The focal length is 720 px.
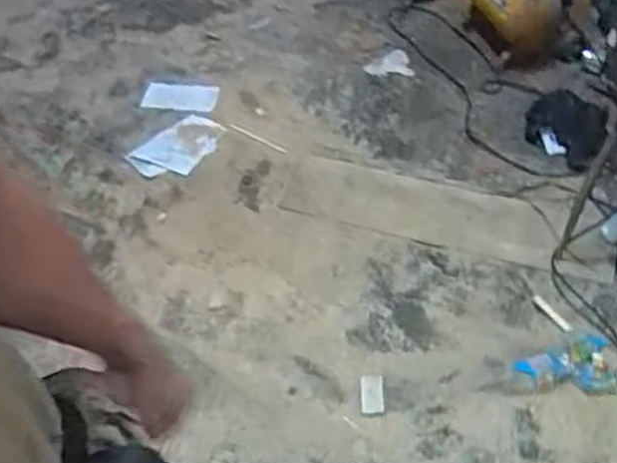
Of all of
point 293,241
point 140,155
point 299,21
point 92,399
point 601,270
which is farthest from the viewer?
point 299,21

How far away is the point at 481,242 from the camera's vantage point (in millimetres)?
1745

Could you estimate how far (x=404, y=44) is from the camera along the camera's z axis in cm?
238.6

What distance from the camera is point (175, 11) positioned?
2647 millimetres

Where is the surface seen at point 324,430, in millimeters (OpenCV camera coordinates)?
(39, 402, 1467)

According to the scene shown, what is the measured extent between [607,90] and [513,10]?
37.9cm

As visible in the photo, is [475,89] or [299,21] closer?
[475,89]

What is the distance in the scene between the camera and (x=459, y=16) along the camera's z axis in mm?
2390

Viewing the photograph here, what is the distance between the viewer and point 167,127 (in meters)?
2.17

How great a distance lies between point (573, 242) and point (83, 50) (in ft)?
5.47

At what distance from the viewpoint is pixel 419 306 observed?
1.64 m

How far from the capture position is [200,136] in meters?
2.13

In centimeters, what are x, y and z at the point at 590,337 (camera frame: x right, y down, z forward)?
(62.9, 23.7, 151.5)

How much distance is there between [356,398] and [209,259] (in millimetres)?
533

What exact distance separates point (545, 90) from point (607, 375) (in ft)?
3.42

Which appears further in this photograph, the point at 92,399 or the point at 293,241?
the point at 293,241

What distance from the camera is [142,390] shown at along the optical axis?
24.78 inches

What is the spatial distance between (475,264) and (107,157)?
1.04 meters

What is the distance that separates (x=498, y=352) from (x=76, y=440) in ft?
3.94

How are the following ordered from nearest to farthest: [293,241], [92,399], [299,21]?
[92,399] → [293,241] → [299,21]

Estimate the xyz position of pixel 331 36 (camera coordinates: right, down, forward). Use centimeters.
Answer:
(8.8, -63.0, 238.0)

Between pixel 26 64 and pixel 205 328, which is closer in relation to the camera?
pixel 205 328

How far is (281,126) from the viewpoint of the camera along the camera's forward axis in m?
2.10
